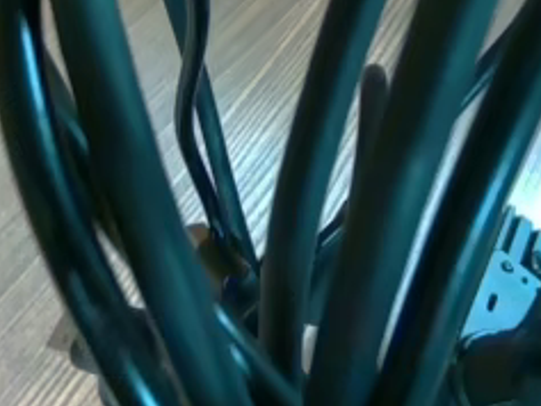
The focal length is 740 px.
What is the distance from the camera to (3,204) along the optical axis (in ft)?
1.506

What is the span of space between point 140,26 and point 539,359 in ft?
1.146

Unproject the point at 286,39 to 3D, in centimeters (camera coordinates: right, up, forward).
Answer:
(1.3, 13.1, 58.3)

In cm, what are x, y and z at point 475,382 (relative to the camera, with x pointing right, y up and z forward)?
(13.3, -11.4, 48.2)

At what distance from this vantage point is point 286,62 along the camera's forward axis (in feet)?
1.892

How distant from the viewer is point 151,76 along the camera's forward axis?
1.730ft

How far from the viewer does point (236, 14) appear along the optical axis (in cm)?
57.2

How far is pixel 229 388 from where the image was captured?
0.072 m

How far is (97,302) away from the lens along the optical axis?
0.072 meters

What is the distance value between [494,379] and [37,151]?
17.41 inches

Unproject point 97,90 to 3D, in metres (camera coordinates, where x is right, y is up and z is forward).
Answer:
(-0.015, 0.010, 0.065)

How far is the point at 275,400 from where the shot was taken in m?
0.084

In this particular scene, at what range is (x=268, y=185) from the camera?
0.532m

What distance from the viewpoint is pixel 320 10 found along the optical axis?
60.8 centimetres
